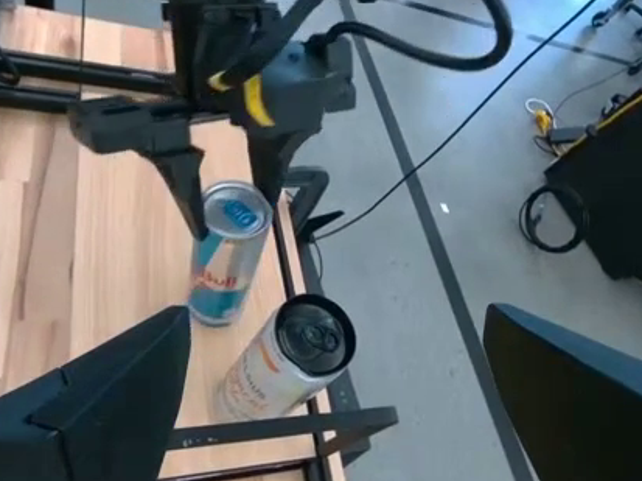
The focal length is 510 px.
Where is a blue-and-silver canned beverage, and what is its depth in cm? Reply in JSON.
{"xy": [224, 257], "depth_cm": 35.6}
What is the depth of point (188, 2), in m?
0.27
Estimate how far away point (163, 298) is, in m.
0.46
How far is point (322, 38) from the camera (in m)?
0.28
